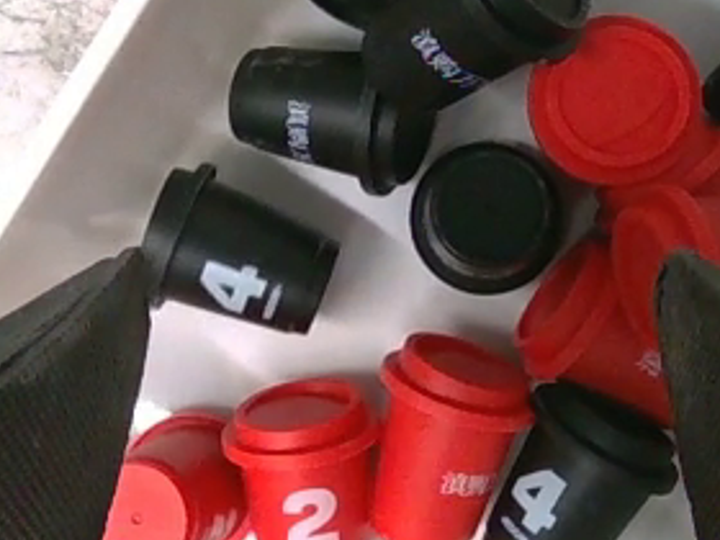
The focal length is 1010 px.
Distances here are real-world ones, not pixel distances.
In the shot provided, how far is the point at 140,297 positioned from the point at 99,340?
20 mm

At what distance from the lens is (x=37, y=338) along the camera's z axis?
11.1cm

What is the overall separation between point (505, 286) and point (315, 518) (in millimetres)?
67

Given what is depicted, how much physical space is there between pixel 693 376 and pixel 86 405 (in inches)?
2.98

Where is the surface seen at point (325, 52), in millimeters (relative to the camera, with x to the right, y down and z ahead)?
(-8, -51, 234)

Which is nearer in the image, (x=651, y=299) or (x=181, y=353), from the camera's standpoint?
(x=651, y=299)

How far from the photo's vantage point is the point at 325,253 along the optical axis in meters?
0.239

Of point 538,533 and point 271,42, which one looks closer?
point 538,533

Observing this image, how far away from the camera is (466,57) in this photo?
200mm

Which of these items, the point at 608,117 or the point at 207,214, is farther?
the point at 207,214

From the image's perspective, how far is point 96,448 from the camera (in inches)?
5.06

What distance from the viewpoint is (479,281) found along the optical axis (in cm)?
23.0

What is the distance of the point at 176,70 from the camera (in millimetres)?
230

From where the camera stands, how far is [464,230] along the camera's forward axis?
8.38 inches

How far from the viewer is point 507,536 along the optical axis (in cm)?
23.2

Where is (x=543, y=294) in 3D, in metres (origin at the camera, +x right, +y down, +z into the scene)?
(0.043, 0.005, 0.235)

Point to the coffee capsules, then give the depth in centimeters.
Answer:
(477, 214), 21.3 centimeters

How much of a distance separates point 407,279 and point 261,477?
0.199 ft
